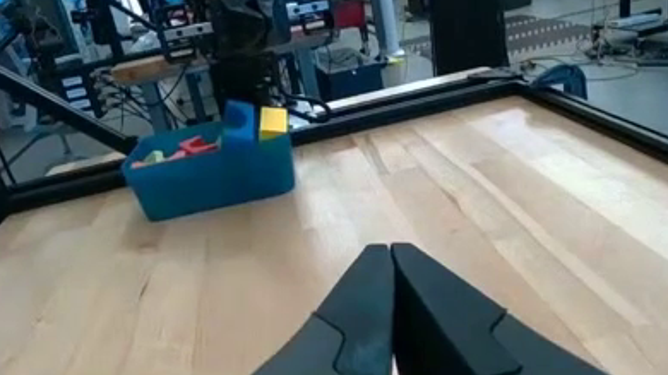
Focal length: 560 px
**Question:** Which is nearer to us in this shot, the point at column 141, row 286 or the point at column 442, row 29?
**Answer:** The point at column 141, row 286

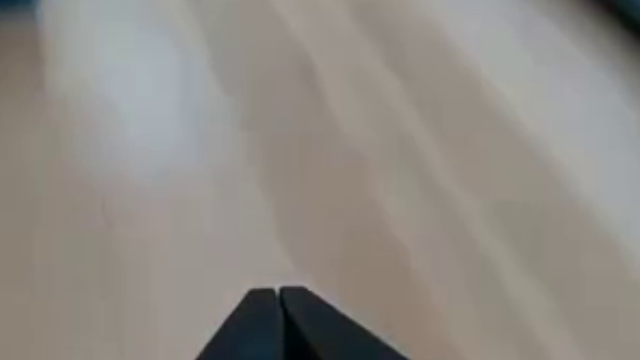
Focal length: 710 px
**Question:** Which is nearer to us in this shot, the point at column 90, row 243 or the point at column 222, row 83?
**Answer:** The point at column 90, row 243

